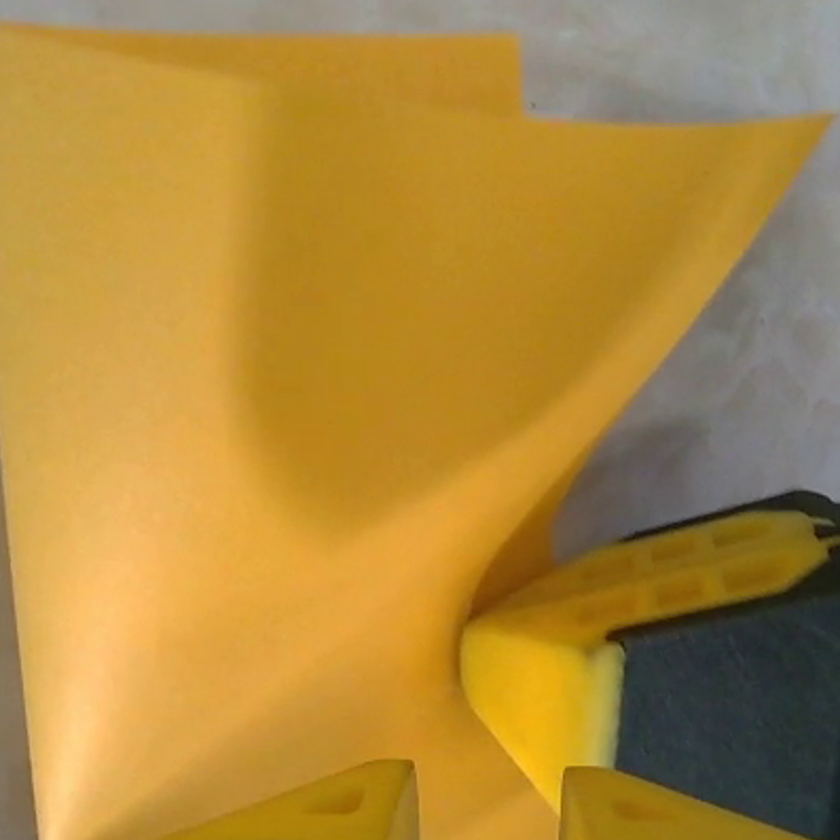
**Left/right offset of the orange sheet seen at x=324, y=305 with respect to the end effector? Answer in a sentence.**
For the fingers to line up with the orange sheet seen at x=324, y=305, the hand should shift 2.2 cm to the left.

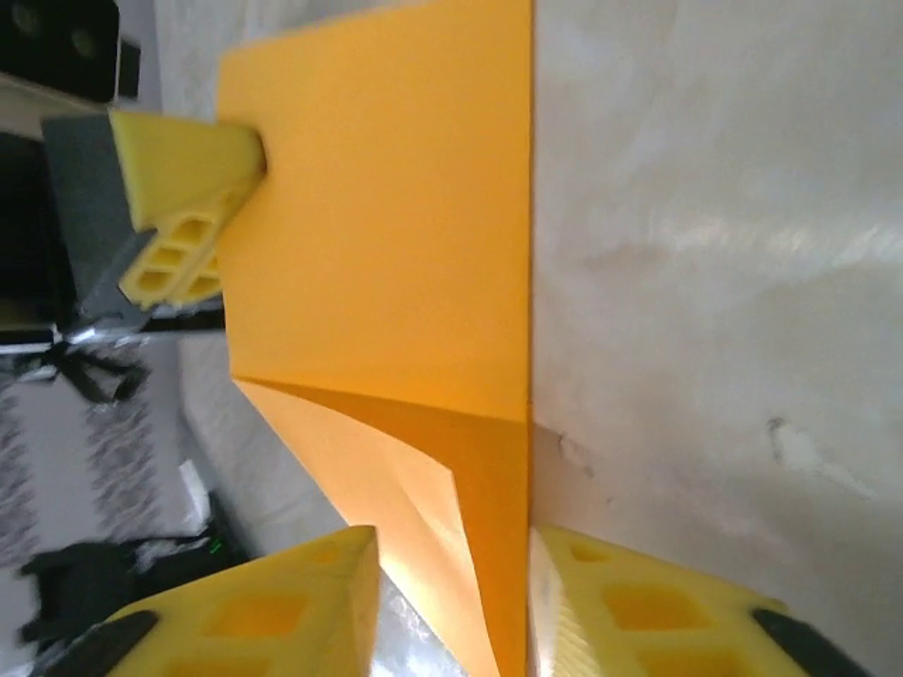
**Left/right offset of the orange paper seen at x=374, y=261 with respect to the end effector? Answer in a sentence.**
For the fingers to line up with the orange paper seen at x=374, y=261, the hand should shift 2.1 cm to the left.

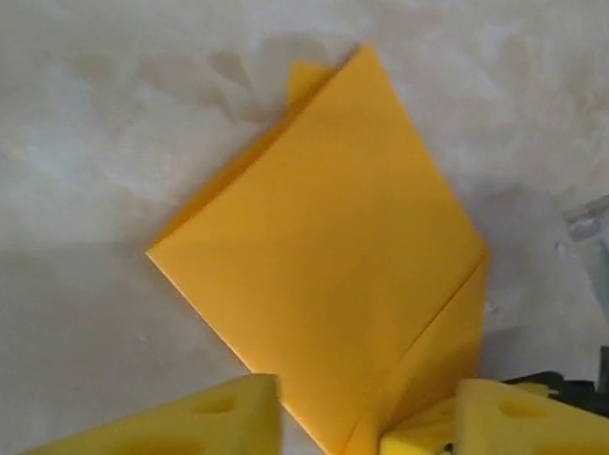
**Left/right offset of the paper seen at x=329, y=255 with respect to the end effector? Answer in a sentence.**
For the fingers to line up with the paper seen at x=329, y=255, the hand should shift 1.2 cm to the left.

